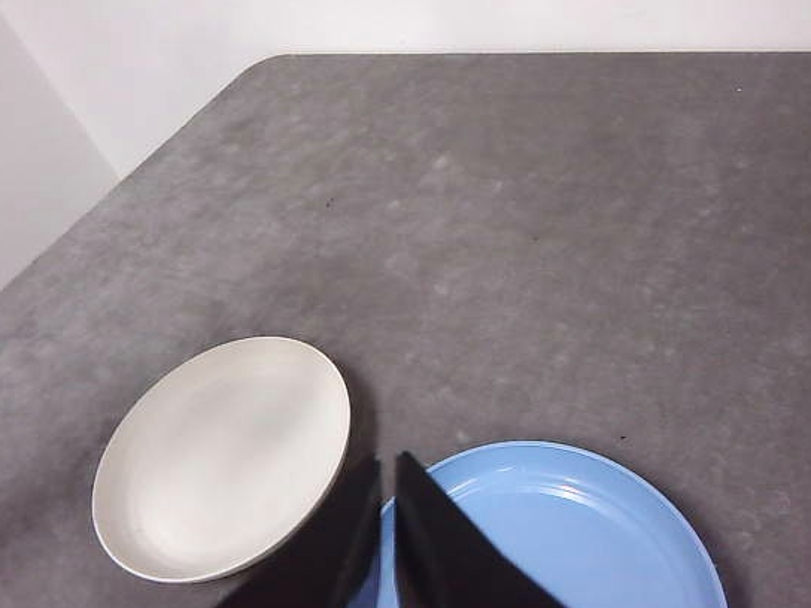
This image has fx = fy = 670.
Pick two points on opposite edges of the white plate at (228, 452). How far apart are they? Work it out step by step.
Physical size ≈ 19.6 cm
Opposite edges: (118, 563), (324, 357)
Size in the image = √((324 - 118)² + (563 - 357)²) = 291 px
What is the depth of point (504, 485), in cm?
41.4
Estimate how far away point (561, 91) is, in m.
0.69
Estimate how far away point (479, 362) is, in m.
0.49
